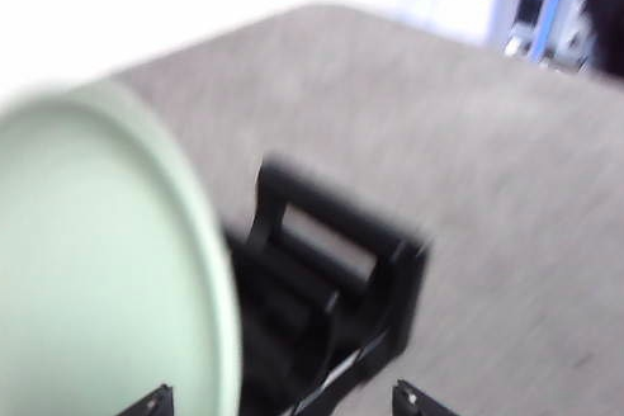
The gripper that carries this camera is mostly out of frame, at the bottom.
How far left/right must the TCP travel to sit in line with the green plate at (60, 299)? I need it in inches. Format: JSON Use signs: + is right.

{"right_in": -3.6}

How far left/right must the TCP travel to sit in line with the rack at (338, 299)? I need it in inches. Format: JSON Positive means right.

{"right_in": 1.0}

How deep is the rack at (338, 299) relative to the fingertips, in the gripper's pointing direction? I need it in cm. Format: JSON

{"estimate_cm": 13.4}

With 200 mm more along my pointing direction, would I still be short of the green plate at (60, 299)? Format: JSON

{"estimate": false}

